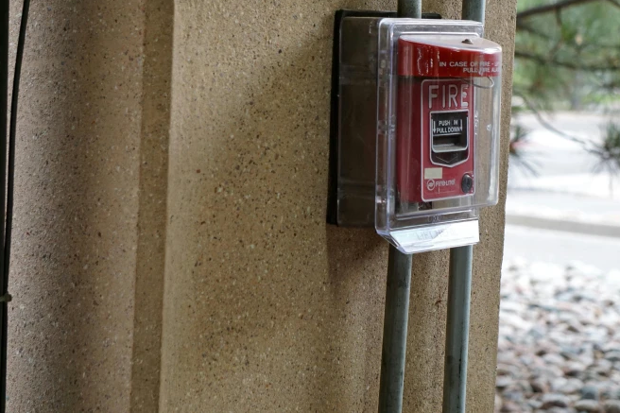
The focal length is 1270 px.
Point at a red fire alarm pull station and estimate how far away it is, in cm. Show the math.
Pixel: (414, 129)
Edges: (410, 20), (420, 250)
Size in pixels = √((420 − 410)² + (250 − 20)²) = 230 px
Real size ≈ 19.5 cm
Distance = focal length × real size ÷ size in pixels = 1270 × 19.5 ÷ 230 = 107.7 cm
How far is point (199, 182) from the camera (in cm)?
101.8
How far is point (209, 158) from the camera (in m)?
1.020
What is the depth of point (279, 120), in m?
1.056
